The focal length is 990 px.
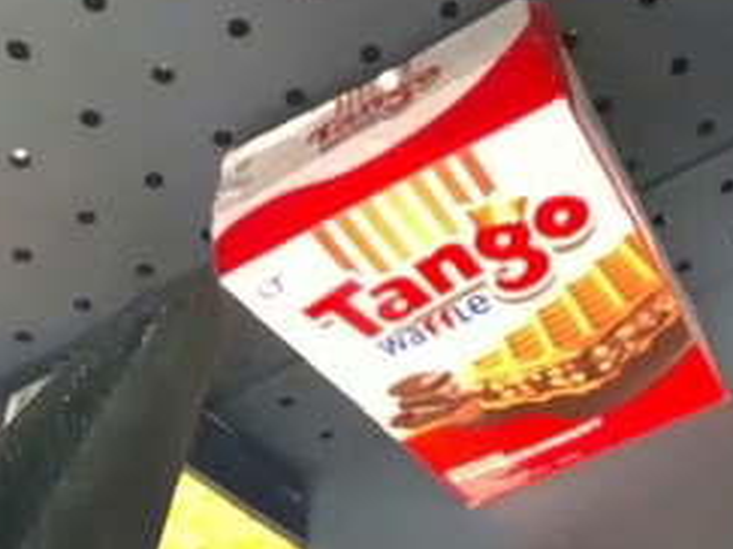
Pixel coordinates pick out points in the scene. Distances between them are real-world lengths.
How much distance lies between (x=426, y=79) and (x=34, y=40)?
0.334 feet

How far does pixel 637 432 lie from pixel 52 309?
0.194m

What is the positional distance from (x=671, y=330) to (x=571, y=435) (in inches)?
2.03

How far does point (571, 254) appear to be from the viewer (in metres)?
0.262

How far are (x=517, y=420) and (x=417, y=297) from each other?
0.066 metres

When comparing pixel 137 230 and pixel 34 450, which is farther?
pixel 137 230

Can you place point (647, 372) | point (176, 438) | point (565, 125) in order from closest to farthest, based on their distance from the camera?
point (176, 438) < point (565, 125) < point (647, 372)

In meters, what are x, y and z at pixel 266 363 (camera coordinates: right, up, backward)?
(-0.034, -0.032, -0.362)

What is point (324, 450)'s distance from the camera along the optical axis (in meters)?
0.390

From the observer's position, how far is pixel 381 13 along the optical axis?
27.6cm

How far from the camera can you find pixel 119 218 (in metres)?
0.315

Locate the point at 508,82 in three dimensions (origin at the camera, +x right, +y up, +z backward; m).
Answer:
(0.035, 0.046, -0.239)

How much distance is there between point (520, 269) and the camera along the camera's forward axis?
10.38 inches

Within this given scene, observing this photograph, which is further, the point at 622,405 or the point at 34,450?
the point at 622,405

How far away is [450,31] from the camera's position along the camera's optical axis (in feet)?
0.920

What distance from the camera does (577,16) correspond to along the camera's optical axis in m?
0.278

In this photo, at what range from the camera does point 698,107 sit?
29.8 centimetres

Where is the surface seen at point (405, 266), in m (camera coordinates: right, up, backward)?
(0.011, 0.002, -0.260)

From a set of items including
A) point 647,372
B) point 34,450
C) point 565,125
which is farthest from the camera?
point 647,372

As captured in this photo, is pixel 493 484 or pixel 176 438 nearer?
pixel 176 438

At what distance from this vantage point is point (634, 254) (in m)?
0.264

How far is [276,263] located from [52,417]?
6.09 inches

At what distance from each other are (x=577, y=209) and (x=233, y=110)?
0.339 feet
